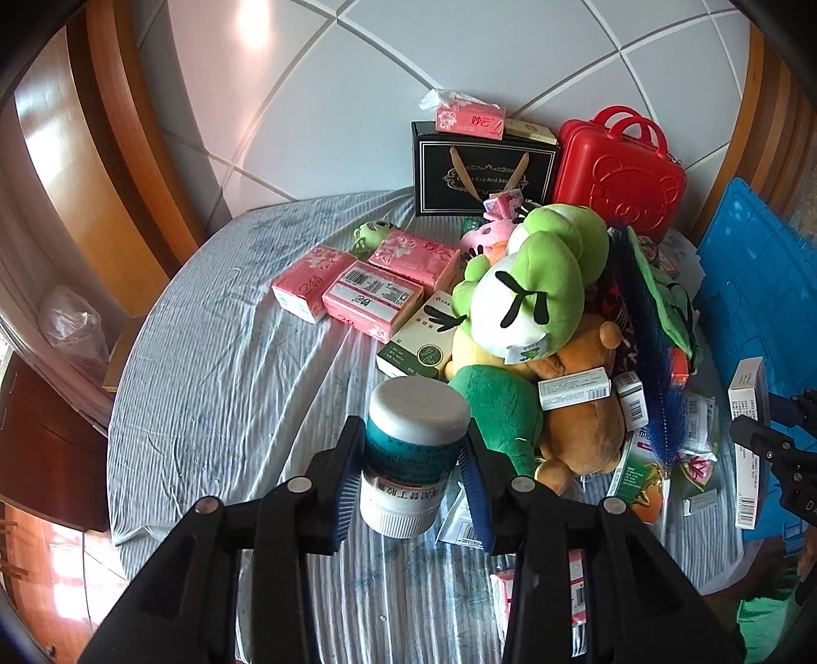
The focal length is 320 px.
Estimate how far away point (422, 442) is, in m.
0.090
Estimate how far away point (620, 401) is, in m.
0.277
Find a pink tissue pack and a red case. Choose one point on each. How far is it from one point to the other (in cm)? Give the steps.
Pink tissue pack: at (370, 298), depth: about 40.0 cm
Red case: at (628, 178), depth: about 41.5 cm
Gap across the image: about 52.0 cm
Depth gap = 41.5 - 40.0 = 1.5 cm
Straight-line distance = sqrt(gap across the image^2 + depth gap^2) = sqrt(52.0^2 + 1.5^2) = 52.0 cm
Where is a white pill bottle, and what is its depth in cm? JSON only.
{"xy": [418, 420], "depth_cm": 9.1}
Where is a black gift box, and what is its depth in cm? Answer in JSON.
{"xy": [489, 160], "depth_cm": 47.5}
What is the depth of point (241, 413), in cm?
36.8
